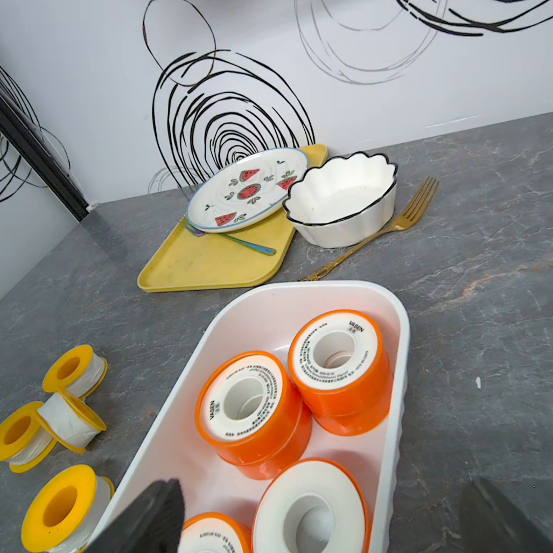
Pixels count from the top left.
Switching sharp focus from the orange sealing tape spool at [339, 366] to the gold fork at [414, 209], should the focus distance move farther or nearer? farther
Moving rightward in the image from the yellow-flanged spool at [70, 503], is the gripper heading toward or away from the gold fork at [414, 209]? toward
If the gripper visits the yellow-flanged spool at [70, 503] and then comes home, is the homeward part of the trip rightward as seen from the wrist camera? yes
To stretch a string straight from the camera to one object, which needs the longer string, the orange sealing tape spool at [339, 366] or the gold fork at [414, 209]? the gold fork
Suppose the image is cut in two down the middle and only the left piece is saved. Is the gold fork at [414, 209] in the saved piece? no
